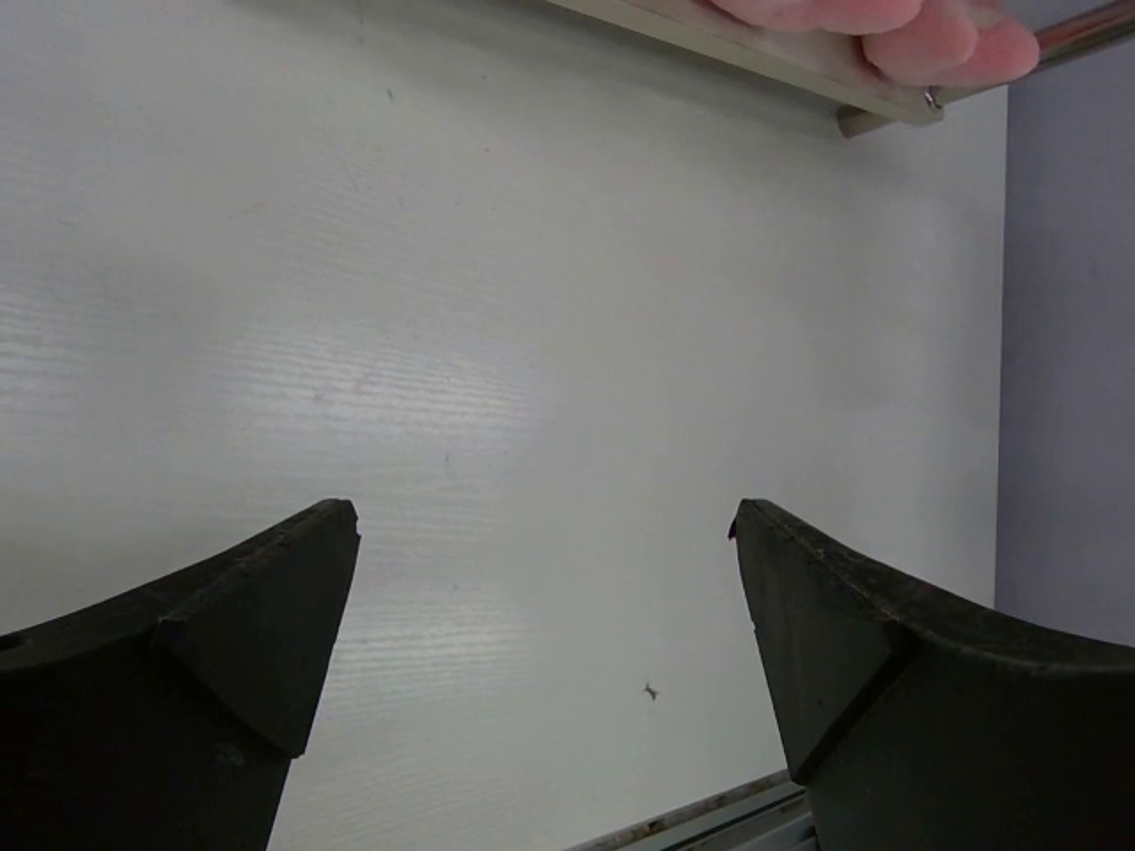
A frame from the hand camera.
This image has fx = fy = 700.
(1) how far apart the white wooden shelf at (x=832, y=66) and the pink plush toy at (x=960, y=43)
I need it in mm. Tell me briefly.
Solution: Around 64 millimeters, point to point.
